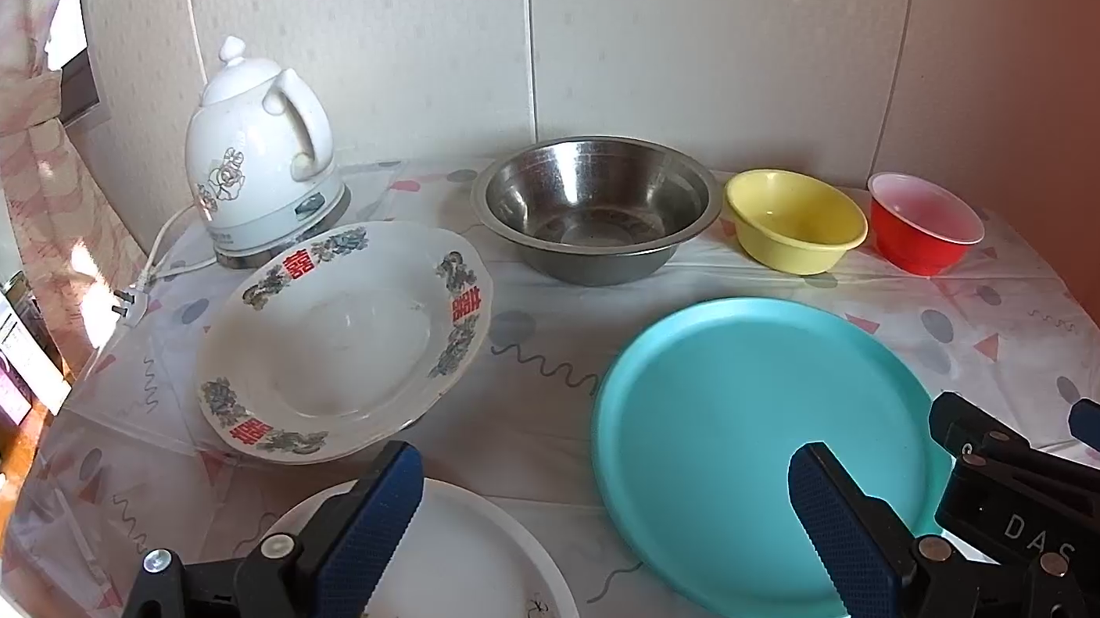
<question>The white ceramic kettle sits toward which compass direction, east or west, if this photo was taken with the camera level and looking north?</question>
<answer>west</answer>
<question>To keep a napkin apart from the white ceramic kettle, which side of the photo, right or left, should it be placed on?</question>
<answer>right</answer>
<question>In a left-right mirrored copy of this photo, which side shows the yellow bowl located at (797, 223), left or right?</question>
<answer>left</answer>
